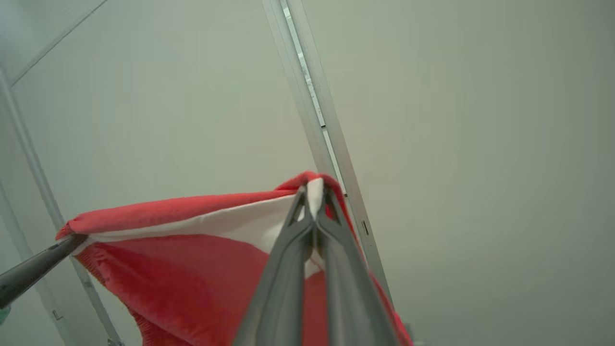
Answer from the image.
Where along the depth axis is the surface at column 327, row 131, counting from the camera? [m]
about 0.542 m
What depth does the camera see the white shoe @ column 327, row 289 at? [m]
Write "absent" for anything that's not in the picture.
absent
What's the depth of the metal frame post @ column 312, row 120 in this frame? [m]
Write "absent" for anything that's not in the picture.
about 0.547 m
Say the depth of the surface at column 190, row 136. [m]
about 0.636 m
